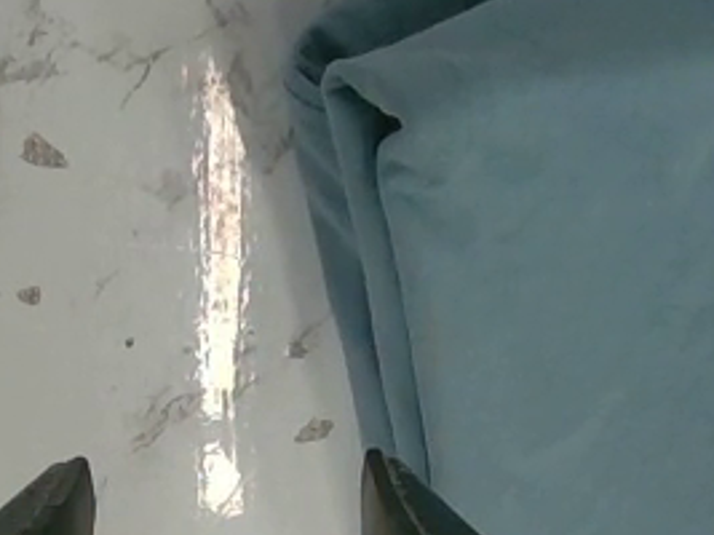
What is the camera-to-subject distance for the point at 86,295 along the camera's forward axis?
24.6 cm

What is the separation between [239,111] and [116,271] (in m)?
0.048

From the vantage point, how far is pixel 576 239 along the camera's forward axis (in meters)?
0.252

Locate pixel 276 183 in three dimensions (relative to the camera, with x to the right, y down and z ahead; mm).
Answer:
(-20, -20, 258)

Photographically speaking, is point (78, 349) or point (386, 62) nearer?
point (386, 62)

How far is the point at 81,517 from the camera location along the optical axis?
0.129 m

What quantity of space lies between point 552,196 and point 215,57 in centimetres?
8.2

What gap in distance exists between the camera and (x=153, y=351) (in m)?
0.257

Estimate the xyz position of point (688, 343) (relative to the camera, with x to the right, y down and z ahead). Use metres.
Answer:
(0.088, 0.021, 0.293)

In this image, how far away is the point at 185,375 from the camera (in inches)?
10.34

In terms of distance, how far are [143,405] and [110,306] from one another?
28mm

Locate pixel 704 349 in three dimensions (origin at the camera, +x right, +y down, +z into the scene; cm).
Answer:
(9.4, 2.3, 29.7)

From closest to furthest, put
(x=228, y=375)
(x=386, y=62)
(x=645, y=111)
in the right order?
(x=386, y=62)
(x=645, y=111)
(x=228, y=375)

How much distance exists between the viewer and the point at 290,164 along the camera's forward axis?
0.258 m

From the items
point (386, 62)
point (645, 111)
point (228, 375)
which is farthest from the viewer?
point (228, 375)

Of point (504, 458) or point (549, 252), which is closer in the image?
point (549, 252)

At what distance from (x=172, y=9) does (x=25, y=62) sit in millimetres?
35

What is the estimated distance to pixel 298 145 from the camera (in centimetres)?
25.6

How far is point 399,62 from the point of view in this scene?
0.218 meters

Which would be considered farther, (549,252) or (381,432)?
(381,432)

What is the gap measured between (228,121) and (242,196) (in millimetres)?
19

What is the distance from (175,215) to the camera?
250 millimetres

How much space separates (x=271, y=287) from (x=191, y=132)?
1.77 inches
